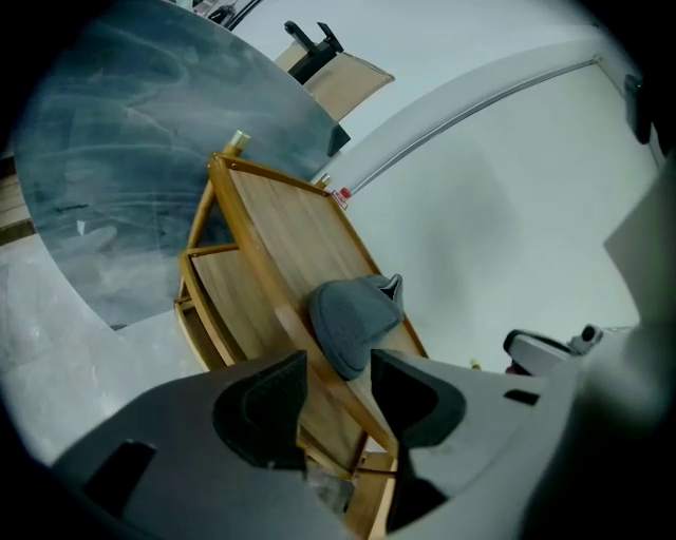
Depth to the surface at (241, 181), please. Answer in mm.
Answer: 169 mm
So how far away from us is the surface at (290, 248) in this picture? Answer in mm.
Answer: 193 mm
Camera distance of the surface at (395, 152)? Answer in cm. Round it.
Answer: 40 cm
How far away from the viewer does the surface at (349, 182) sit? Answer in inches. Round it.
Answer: 17 in
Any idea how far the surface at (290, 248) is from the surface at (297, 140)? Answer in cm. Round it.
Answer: 21 cm
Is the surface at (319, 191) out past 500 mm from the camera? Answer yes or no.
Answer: No
